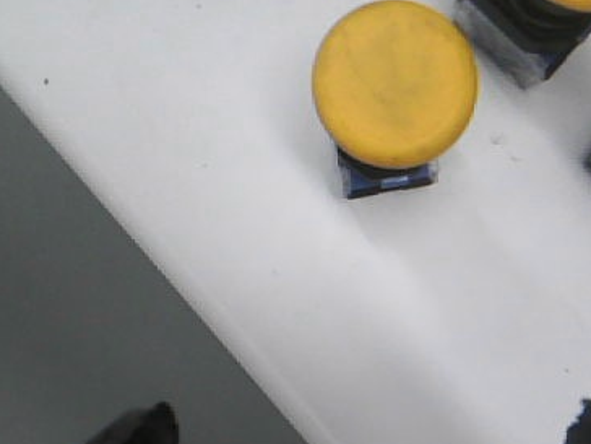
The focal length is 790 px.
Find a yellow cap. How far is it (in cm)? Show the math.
Pixel: (393, 72)
Endpoints: (395, 0), (395, 168)
Span in the image = 168 - 0 = 168 px
Actual span ~ 3.8 cm
Distance from the camera = focal length * actual span / span in the image = 790 * 3.8 / 168 = 17.9 cm
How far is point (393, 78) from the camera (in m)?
0.18
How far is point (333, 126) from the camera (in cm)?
18.0
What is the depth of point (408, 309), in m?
0.25
